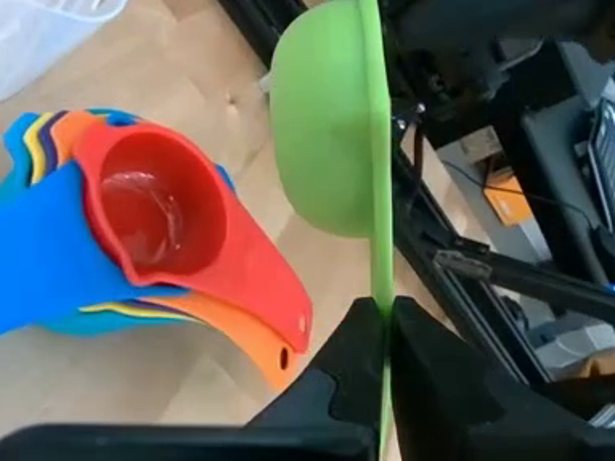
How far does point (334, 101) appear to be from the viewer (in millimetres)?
112

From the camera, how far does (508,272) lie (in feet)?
1.38

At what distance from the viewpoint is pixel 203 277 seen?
209 mm

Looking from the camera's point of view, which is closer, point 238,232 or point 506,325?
point 238,232

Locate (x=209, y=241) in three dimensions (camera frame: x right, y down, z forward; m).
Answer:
(-0.041, 0.005, 0.224)

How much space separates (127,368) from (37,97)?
13.1 centimetres

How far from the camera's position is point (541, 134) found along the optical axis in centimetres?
74.4

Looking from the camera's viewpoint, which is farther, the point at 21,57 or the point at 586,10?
the point at 21,57

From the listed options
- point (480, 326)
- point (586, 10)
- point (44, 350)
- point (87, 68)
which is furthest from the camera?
point (480, 326)

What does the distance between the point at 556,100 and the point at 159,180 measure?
0.63 m

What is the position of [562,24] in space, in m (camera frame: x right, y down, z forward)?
(0.076, -0.061, 0.150)

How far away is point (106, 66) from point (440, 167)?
0.39 m

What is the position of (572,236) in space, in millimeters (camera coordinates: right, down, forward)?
(380, 9, 726)

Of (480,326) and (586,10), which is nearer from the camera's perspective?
(586,10)

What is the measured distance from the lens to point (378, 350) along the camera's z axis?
80 millimetres

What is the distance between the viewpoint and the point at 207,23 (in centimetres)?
35.2

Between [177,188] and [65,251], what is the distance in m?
0.07

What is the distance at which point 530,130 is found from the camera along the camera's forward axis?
28.13 inches

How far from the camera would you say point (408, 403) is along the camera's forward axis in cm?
8.3

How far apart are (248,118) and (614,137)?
913 millimetres

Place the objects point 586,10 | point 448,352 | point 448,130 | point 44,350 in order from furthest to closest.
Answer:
1. point 448,130
2. point 44,350
3. point 586,10
4. point 448,352

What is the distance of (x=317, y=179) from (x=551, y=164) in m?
0.71

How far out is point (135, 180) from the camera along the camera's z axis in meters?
0.21
